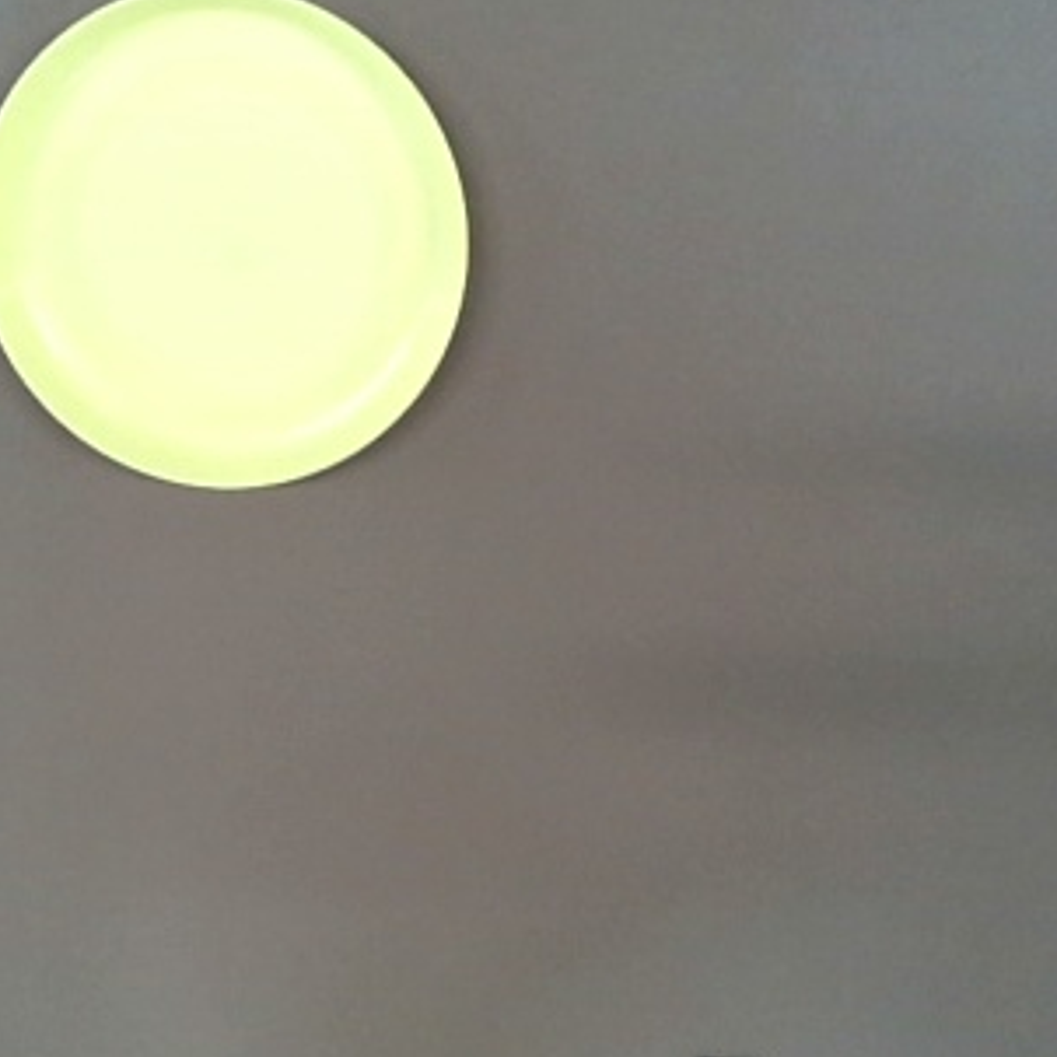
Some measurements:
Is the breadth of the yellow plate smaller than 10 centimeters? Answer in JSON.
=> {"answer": false}
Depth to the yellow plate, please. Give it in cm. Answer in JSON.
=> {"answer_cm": 51.5}
